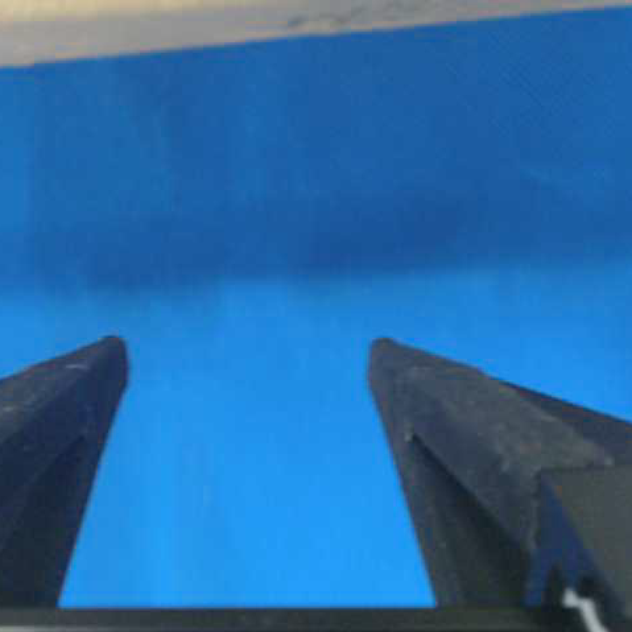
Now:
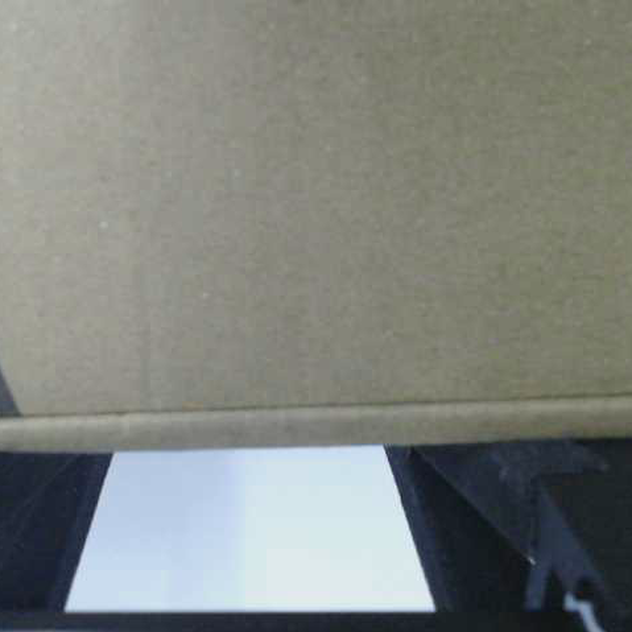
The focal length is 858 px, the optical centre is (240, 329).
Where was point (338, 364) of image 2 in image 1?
out of view
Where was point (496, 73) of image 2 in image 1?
out of view
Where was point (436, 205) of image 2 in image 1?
out of view
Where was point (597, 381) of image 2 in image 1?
out of view
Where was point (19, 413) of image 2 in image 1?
out of view
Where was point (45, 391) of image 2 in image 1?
out of view
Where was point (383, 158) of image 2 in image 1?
out of view
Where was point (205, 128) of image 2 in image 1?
out of view
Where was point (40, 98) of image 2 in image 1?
out of view
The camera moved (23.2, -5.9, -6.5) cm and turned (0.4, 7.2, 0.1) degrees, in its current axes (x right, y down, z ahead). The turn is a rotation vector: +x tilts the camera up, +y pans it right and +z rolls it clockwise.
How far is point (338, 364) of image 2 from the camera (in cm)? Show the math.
Same point in image 1: out of view, so can't triangulate
Depth by eye ~ 9.4 cm
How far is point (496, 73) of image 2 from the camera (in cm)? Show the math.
Same point in image 1: out of view, so can't triangulate
Depth by eye ~ 8.0 cm
